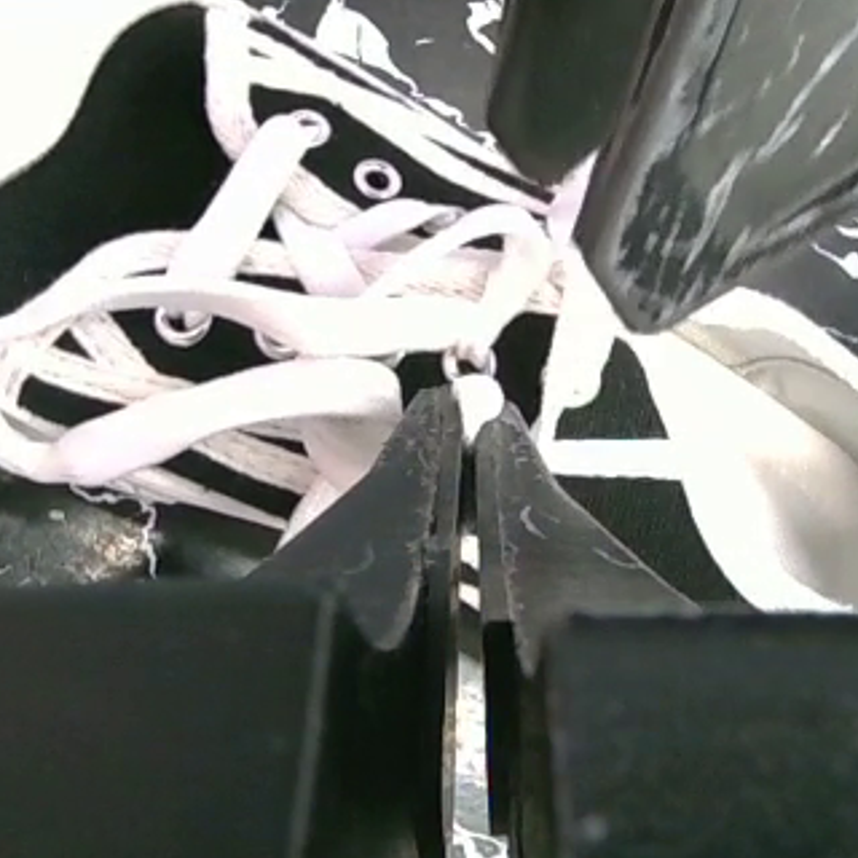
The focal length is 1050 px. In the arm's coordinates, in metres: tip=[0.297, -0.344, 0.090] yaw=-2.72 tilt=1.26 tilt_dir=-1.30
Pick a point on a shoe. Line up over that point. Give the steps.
Shoe: pixel (156, 248)
Going straight down, the gripper lands at: (478, 426)
Gap right in the image ≈ -0.045 m
Gap up in the image ≈ 0.029 m
Image right, in the arm's axes = (cos(yaw), sin(yaw)) = (cos(-2.72), sin(-2.72)) = (-0.912, -0.409)
Image up, in the arm's axes = (-sin(yaw), cos(yaw)) = (0.409, -0.912)
Move = gap right × image right + gap up × image up = -0.045 × (-0.912, -0.409) + 0.029 × (0.409, -0.912) = (0.053, -0.008) m
New position = tip + move = (0.297, -0.344) + (0.053, -0.008) = (0.350, -0.352) m
Distance to move = √(0.053² + (-0.008)²) = 0.054 m
Lined up already (within 0.02 m)? 0.054 ≥ 0.02, so no
